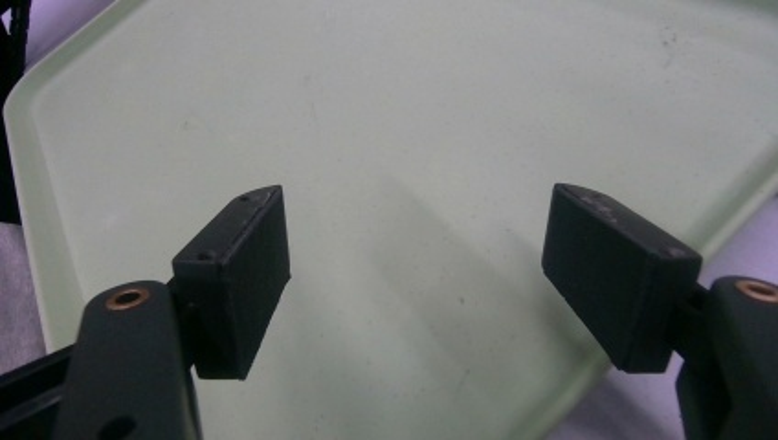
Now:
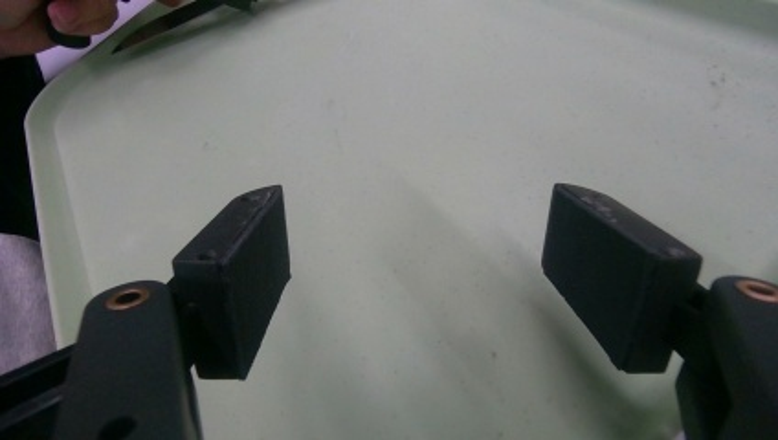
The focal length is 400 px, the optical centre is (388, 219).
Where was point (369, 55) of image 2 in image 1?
[344, 32]
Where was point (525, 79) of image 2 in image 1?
[492, 48]
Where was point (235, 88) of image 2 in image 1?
[214, 70]
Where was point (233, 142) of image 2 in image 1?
[213, 120]
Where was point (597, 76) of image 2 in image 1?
[559, 41]
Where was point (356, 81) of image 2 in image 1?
[332, 57]
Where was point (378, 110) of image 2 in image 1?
[353, 84]
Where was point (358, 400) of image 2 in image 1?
[336, 351]
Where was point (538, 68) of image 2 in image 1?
[504, 37]
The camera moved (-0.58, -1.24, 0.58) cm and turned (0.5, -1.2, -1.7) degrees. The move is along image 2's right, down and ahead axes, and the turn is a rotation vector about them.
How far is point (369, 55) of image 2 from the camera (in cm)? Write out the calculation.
Match in image 1: (344, 32)
Lens distortion: small
Without the rotation = (344, 32) rotated by (-0.5, 1.2, 1.7) degrees = (358, 36)
Shift in y = 36 - 55 = -19 px
Pixels from centre = 36 - 219 = -183 px
Depth = (focal length * move down - pixels from centre * move ahead) / shift = (400 * (-1.24) - (-183) * 0.58) / (-19) = (-496 - (-106.14)) / (-19) = -389.86 / (-19) = 20.5 cm
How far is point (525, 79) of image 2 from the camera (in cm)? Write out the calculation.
Match in image 1: (492, 48)
Lens distortion: small
Without the rotation = (492, 48) rotated by (-0.5, 1.2, 1.7) degrees = (506, 54)
Shift in y = 54 - 79 = -25 px
Pixels from centre = 54 - 219 = -165 px
Depth = (focal length * move down - pixels from centre * move ahead) / shift = (400 * (-1.24) - (-165) * 0.58) / (-25) = (-496 - (-95.7)) / (-25) = -400.3 / (-25) = 16.0 cm
